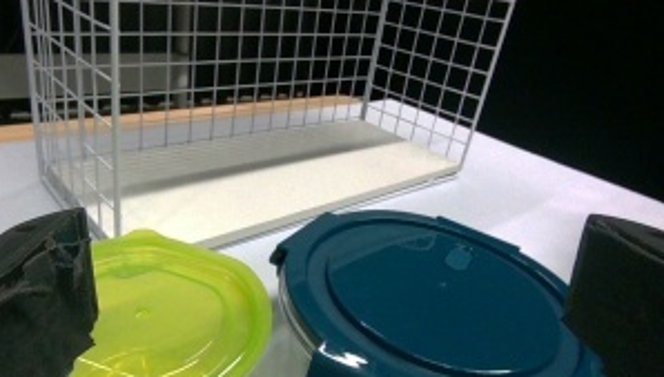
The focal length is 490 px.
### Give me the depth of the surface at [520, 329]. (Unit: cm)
Looks like 21.5 centimetres.

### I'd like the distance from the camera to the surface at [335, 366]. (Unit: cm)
Close to 17.6 centimetres.

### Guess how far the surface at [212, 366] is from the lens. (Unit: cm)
It's roughly 17.4 centimetres from the lens.

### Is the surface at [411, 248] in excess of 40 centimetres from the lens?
No

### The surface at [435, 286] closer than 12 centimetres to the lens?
No

